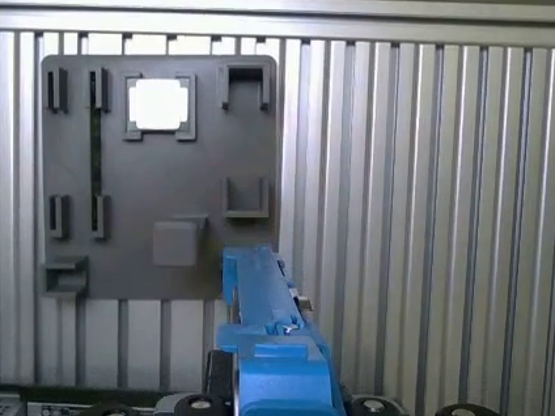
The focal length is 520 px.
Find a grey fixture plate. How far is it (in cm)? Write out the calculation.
Position in the image: (110, 169)
Endpoints: (159, 56), (159, 298)
Size in the image = 298 - 56 = 242 px
True size ≈ 21.4 cm
Depth = focal length · true size / size in the image = 520 · 21.4 / 242 = 46.0 cm
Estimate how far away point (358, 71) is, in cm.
46.7
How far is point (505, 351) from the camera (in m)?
0.473
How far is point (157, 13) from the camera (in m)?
0.462
